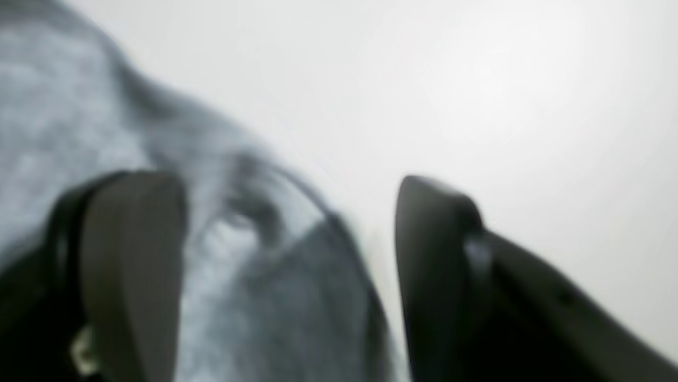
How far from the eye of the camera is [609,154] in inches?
5.69

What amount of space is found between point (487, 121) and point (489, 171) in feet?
0.039

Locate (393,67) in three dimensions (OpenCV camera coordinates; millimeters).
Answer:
(12, -27, 132)

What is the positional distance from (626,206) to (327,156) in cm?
7.7

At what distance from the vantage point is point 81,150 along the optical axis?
0.107 meters

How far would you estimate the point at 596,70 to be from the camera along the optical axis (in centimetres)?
14.5

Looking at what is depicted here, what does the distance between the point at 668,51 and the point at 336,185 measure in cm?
9.3

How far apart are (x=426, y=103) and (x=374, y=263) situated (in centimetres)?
4.1

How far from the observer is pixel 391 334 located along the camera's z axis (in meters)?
0.115

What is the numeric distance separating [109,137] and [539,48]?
10.1cm

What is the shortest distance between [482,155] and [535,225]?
22 mm

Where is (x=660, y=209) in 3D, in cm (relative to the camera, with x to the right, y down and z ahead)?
(8.0, 0.5, 14.7)

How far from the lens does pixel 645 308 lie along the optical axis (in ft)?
0.474

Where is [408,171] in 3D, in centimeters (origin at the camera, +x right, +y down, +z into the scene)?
(1.5, -0.4, 13.1)

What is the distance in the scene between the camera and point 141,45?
0.117 meters

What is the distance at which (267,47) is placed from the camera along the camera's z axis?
12.4cm

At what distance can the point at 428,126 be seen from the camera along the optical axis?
0.133 meters

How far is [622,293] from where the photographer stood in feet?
0.470
